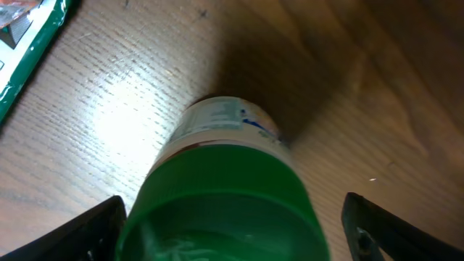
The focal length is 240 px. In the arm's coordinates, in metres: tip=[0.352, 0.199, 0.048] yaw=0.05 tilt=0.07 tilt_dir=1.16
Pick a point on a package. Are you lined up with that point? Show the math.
Package: at (34, 22)
Spot straight below the gripper: (227, 151)
Error right in the image ≈ -0.091 m
Error up in the image ≈ 0.074 m
Image right, in the arm's axes = (cos(yaw), sin(yaw)) = (cos(0.05), sin(0.05)) = (0.999, 0.050)
Image up, in the arm's axes = (-sin(yaw), cos(yaw)) = (-0.050, 0.999)
Move = error right · image right + error up · image up = -0.091 · (0.999, 0.050) + 0.074 · (-0.050, 0.999) = (-0.095, 0.069) m
New position = tip + move = (0.352, 0.199) + (-0.095, 0.069) = (0.257, 0.268) m
Distance to move = √((-0.095)² + 0.069²) = 0.117 m
Lined up (within 0.02 m)? 0.117 ≥ 0.02, so no
